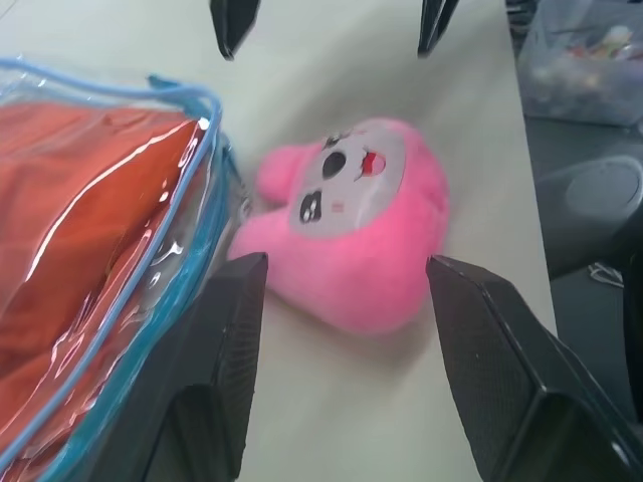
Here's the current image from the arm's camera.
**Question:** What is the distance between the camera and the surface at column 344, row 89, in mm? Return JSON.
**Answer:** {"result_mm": 272}

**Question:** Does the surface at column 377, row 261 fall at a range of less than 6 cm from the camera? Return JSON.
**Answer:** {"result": false}

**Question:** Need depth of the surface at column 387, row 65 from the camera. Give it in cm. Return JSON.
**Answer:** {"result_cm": 28.0}

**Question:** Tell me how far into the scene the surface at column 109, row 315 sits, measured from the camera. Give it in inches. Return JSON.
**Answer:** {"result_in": 5.4}

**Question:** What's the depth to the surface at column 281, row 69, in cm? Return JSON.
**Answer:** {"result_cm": 28.7}

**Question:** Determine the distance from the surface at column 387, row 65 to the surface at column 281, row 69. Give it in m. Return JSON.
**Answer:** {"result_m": 0.076}

